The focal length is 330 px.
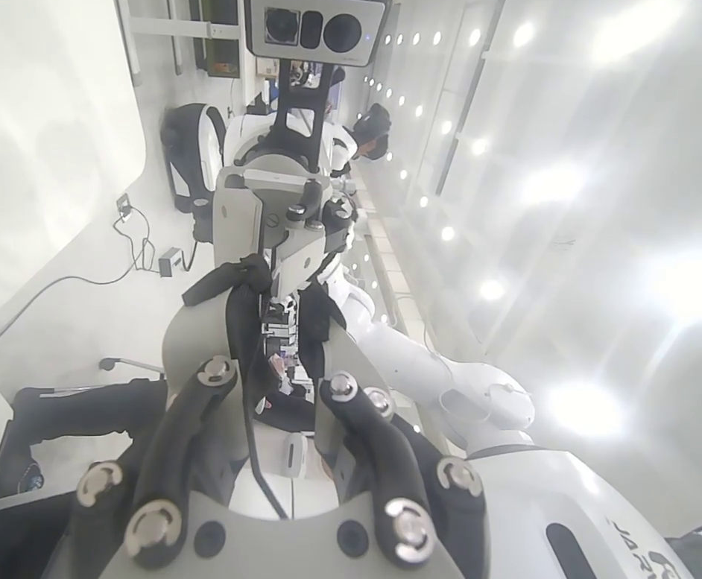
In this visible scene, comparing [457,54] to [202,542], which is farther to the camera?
[457,54]

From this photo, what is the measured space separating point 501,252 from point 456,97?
2.715 metres

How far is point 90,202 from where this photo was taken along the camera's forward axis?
0.342 m

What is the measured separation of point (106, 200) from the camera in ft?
1.232

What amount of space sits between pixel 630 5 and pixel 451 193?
262.0 cm

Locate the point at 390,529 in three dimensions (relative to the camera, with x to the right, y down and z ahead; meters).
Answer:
(0.006, 0.043, 0.060)

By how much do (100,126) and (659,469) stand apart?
4976mm

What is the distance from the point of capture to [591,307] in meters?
4.267

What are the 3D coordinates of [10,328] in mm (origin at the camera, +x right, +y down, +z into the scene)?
(-1089, 124, 878)

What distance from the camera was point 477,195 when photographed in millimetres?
5615

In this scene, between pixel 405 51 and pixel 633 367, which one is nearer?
pixel 633 367

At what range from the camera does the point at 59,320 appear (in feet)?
3.606

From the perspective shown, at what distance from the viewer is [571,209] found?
176.26 inches

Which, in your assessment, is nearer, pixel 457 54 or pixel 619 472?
pixel 619 472

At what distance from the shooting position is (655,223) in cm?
382.9

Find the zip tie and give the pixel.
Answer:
[251,428]

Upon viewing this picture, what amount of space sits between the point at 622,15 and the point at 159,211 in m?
5.026

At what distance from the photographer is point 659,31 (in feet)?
12.669
